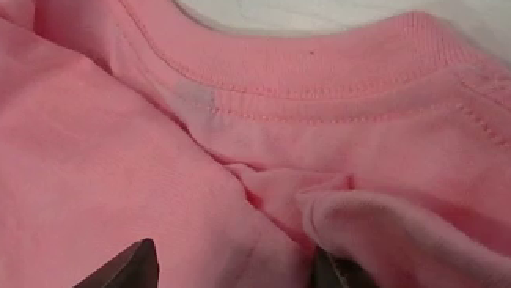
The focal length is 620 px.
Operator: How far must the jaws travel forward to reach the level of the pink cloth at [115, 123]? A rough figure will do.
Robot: ~2 inches
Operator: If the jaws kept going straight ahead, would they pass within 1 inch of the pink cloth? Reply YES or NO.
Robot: NO
